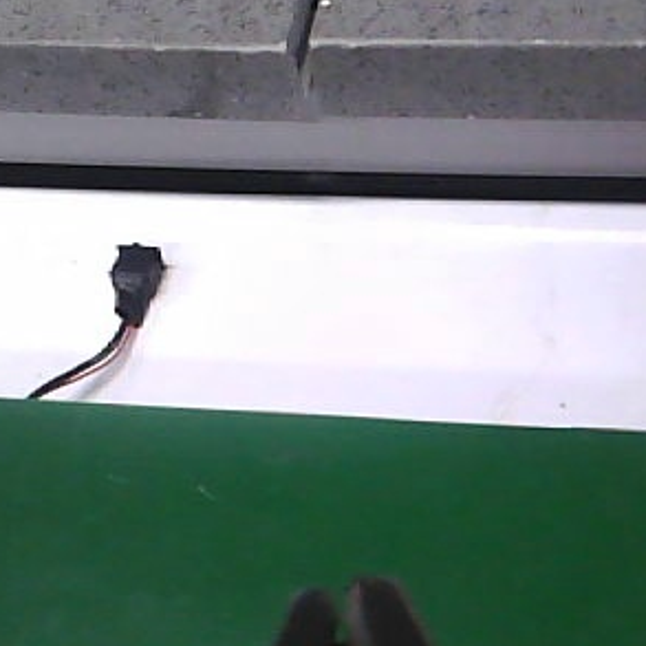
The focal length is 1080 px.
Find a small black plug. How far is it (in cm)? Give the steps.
Position in the image: (137, 270)
Opposite edges: (121, 317), (147, 247)
Apparent span = √((147 - 121)² + (317 - 247)²) = 75 px
Actual span ≈ 3.6 cm
Depth = focal length × actual span / apparent span = 1080 × 3.6 / 75 = 51.8 cm
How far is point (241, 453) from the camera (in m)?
0.369
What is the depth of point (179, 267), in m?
0.520
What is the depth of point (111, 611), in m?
0.340
